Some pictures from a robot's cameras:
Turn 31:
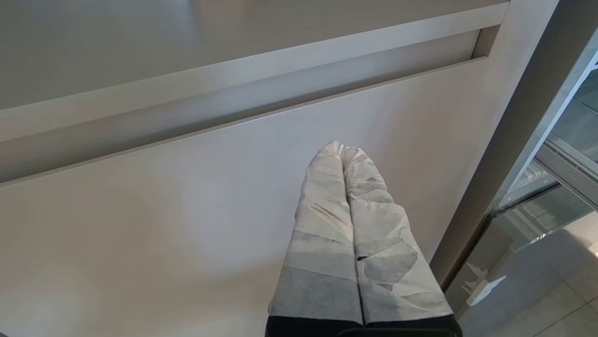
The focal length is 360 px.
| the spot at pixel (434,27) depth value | 278 mm |
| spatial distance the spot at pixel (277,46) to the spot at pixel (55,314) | 307 mm |
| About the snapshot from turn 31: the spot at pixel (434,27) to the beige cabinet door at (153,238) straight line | 287 mm |
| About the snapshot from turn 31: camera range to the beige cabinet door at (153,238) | 309 mm |
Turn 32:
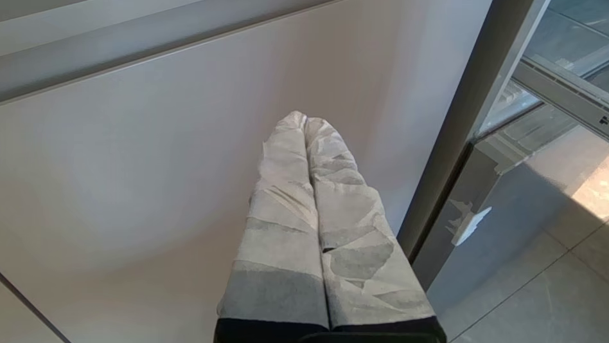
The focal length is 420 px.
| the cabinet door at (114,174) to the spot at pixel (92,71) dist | 91 mm |
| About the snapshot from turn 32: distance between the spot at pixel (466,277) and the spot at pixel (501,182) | 488 mm |
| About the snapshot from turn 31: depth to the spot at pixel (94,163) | 240 mm |
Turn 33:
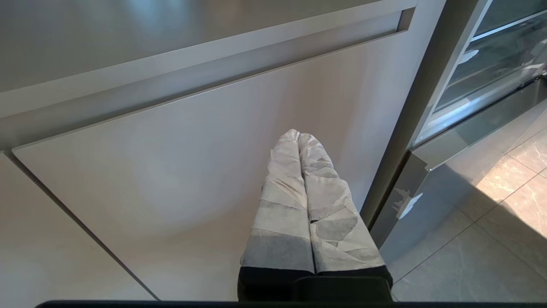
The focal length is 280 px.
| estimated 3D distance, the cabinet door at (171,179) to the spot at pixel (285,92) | 175 mm |
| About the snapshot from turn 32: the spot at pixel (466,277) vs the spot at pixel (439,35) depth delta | 601 mm |
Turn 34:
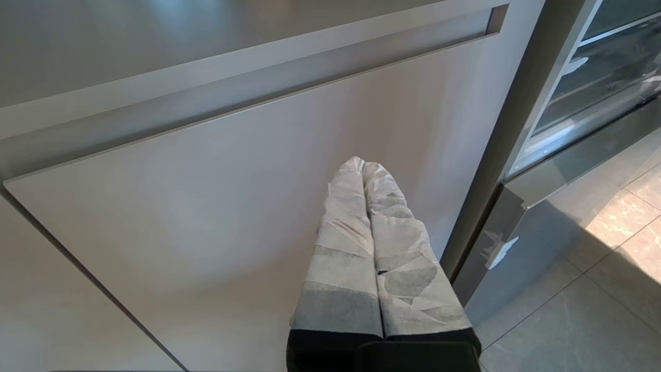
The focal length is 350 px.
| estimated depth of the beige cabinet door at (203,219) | 343 mm |
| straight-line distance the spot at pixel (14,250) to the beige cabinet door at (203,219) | 139 mm |
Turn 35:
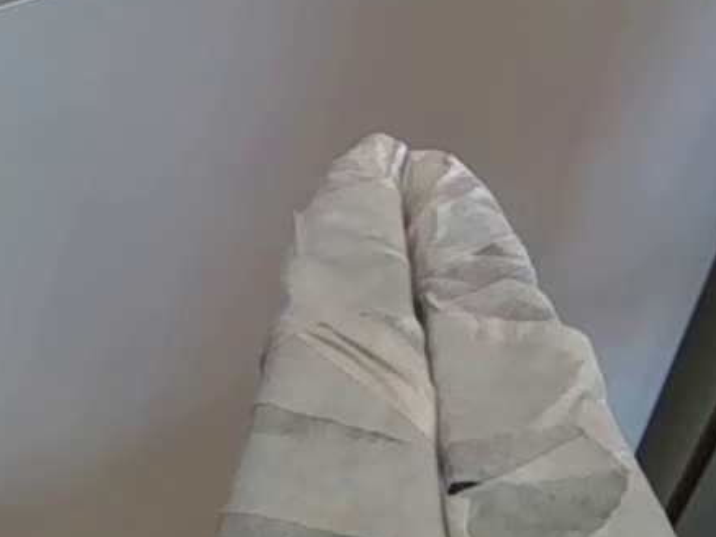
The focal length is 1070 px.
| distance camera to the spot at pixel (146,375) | 422 mm |
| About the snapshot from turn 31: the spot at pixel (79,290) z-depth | 316 mm |
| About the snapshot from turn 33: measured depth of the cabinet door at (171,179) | 342 mm |
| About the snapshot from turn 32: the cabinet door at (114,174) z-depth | 322 mm |
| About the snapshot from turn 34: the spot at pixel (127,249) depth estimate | 318 mm |
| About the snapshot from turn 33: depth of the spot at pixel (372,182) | 711 mm |
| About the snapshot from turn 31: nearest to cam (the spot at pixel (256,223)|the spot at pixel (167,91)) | The spot at pixel (167,91) |
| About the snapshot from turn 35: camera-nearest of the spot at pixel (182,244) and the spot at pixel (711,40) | The spot at pixel (182,244) |
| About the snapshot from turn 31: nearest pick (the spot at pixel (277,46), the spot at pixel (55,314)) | The spot at pixel (277,46) |
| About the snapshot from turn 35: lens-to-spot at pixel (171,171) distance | 355 mm |
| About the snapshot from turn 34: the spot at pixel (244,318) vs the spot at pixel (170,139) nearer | The spot at pixel (170,139) |
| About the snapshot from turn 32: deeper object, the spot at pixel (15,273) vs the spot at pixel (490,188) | The spot at pixel (490,188) |
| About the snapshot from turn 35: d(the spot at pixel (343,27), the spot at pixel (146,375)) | 159 mm |
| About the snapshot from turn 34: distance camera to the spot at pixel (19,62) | 228 mm |
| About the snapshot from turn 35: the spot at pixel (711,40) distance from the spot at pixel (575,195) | 92 mm |
